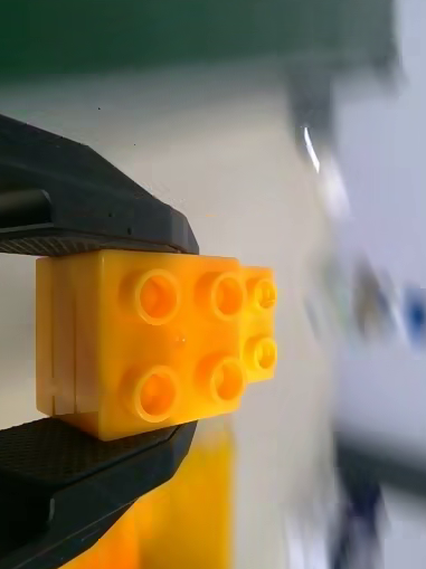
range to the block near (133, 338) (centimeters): 7.3
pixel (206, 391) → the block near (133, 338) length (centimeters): 1.8
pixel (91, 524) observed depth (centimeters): 6.2
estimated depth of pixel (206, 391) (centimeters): 8.1
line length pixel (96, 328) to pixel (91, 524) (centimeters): 2.9
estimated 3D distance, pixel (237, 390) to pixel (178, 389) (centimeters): 1.5
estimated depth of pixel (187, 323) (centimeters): 8.1
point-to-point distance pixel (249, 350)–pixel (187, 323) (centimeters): 2.1
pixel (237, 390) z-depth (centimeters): 8.5
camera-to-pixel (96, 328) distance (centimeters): 7.1
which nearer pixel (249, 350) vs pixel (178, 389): pixel (178, 389)
